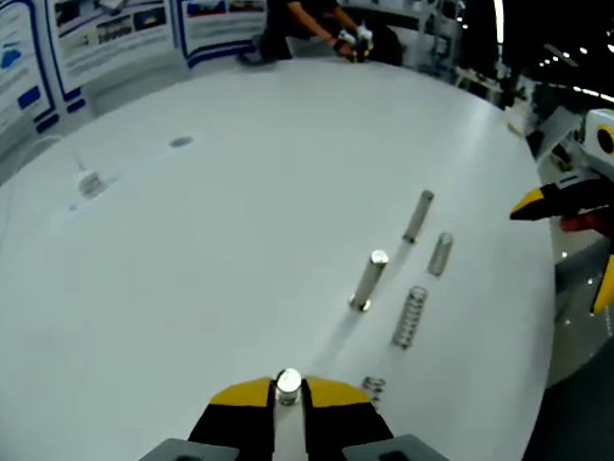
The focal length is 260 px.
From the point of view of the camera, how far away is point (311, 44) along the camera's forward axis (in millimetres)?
1216

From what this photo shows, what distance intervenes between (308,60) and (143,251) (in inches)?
52.60

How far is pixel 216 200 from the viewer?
0.910 feet

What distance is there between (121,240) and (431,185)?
0.397 metres

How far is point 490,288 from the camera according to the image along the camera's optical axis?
8.46 inches

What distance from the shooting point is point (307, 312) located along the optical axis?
0.623 ft

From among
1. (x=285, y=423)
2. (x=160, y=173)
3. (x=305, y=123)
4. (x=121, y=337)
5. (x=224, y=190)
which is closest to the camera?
(x=285, y=423)

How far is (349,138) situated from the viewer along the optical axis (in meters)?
0.412

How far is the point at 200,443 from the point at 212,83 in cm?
92.9

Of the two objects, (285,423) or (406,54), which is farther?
(406,54)

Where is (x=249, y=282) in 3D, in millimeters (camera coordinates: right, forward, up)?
(-47, 206, -42)

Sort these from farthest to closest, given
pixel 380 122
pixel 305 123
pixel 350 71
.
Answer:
pixel 350 71, pixel 380 122, pixel 305 123

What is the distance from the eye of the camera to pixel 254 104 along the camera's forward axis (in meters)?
0.533

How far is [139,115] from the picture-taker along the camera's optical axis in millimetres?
543

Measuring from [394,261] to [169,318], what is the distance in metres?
0.202

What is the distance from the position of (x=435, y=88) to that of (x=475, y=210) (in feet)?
3.333

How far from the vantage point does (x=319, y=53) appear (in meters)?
1.277

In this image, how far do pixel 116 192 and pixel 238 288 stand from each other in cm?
25.2

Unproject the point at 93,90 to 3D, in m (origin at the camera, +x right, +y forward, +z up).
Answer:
(-0.707, 0.563, 0.518)

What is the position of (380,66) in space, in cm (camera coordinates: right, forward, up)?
(44.3, 124.0, 95.4)

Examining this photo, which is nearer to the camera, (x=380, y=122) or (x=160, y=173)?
(x=160, y=173)

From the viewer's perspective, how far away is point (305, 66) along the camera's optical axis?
97.4 centimetres

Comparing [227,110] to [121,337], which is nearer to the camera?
[121,337]
